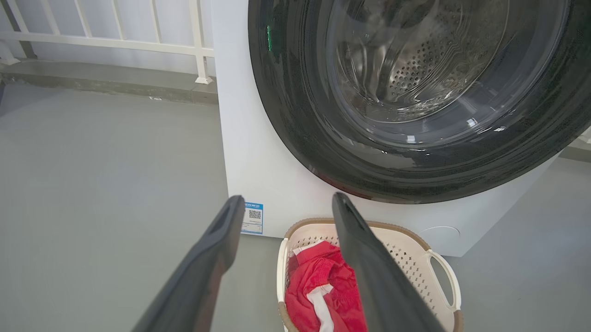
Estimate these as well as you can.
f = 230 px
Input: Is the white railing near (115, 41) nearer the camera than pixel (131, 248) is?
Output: no
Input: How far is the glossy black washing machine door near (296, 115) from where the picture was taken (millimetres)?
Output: 327
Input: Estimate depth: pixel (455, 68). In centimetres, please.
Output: 33.4
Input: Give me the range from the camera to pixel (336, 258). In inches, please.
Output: 18.4
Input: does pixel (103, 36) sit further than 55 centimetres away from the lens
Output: yes
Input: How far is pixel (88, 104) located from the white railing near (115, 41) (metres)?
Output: 0.318
